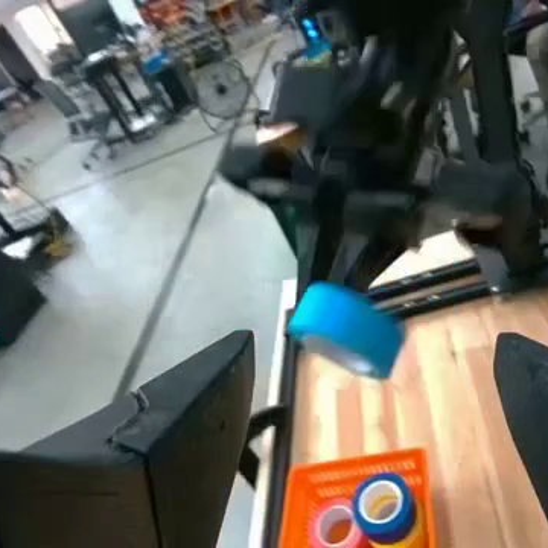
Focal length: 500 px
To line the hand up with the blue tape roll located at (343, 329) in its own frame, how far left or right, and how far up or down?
The gripper should go 0.7 cm left and 5.3 cm down.
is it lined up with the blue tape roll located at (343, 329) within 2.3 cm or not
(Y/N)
N.
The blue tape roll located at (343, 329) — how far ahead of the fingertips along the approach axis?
Around 12.6 cm forward.
